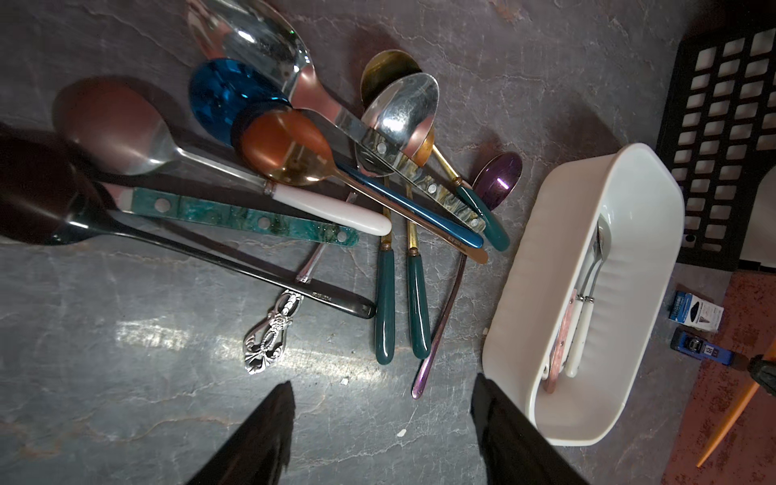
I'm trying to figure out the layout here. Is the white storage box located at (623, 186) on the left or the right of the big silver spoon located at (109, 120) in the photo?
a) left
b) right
b) right
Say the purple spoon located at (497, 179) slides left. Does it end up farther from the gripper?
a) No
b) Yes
a) No
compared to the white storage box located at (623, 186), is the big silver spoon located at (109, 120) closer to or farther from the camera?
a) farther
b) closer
b) closer
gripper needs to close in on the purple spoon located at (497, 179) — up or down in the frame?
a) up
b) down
a) up
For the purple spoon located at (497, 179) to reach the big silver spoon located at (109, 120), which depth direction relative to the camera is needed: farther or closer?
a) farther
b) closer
b) closer
